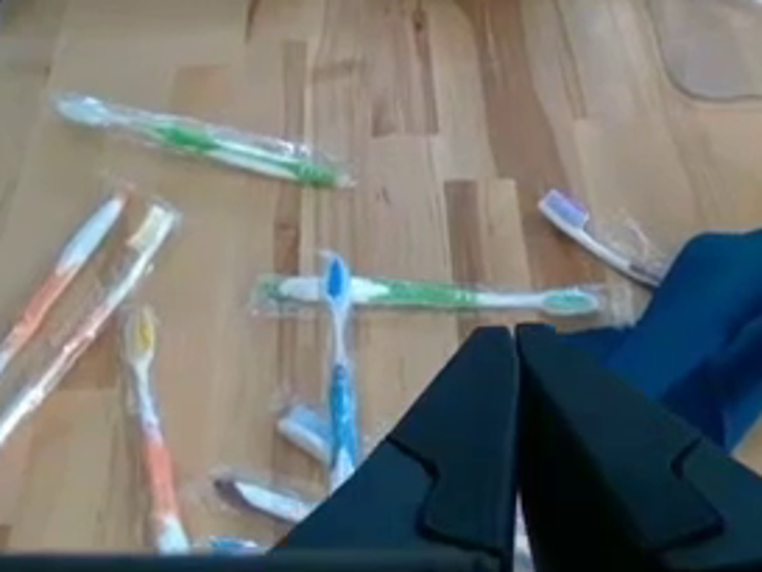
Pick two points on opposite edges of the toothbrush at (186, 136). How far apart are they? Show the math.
Actual size ≈ 20.4 cm
Edge pixels: (57, 102), (351, 179)
Size in the image = √((351 − 57)² + (179 − 102)²) = 304 px
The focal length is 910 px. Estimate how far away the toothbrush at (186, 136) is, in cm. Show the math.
Depth = focal length × actual size ÷ size in the image = 910 × 20.4 ÷ 304 = 61.1 cm
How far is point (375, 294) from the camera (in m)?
0.501
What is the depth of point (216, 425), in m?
0.456
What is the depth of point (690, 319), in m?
0.469
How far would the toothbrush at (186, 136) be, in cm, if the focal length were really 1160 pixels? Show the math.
Depth = focal length × actual size ÷ size in the image = 1160 × 20.4 ÷ 304 = 77.8 cm
